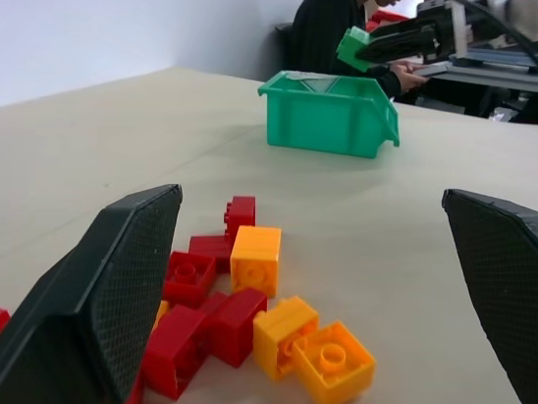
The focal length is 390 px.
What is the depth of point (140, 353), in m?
0.07
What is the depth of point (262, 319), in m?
0.20
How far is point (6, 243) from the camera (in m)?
0.29
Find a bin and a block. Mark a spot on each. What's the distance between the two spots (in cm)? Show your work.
Bin: pixel (325, 118), depth ≈ 44.7 cm
Block: pixel (354, 44), depth ≈ 43.9 cm
Gap in the image plane ≈ 8.9 cm
Depth gap = 44.7 − 43.9 = 0.8 cm
Distance = √(gap in the image plane² + depth gap²) = √(8.9² + 0.8²) = 8.9 cm
